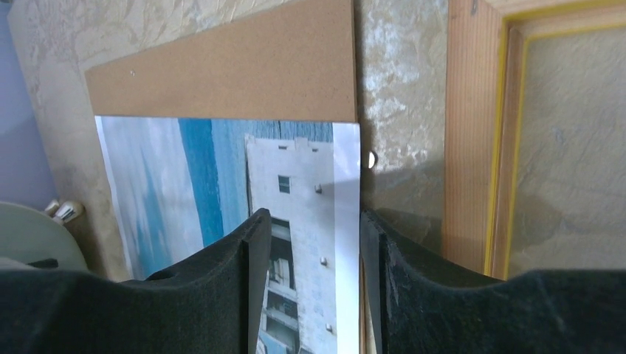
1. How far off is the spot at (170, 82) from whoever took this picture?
about 22.7 cm
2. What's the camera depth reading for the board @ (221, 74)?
about 19.2 cm
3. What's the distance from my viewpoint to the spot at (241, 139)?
about 19.2 cm
